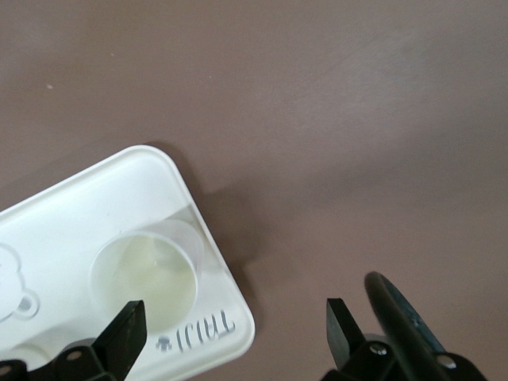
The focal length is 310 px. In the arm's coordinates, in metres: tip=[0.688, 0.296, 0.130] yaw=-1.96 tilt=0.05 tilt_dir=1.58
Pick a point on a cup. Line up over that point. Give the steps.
Cup: pixel (146, 277)
Going straight down, the gripper lands at: (249, 236)
Error right in the picture ≈ -0.098 m
Error up in the picture ≈ -0.039 m
Picture right, in the arm's axes = (cos(yaw), sin(yaw)) = (cos(-1.96), sin(-1.96)) = (-0.379, -0.925)
Picture up, in the arm's axes = (-sin(yaw), cos(yaw)) = (0.925, -0.379)
Move = error right * picture right + error up * picture up = -0.098 * (-0.379, -0.925) + (-0.039) * (0.925, -0.379) = (0.001, 0.105) m
New position = tip + move = (0.688, 0.296) + (0.001, 0.105) = (0.689, 0.401) m
Length of the move = sqrt(0.001^2 + 0.105^2) = 0.105 m
Already lined up (within 0.02 m)? 0.105 >= 0.02, so no
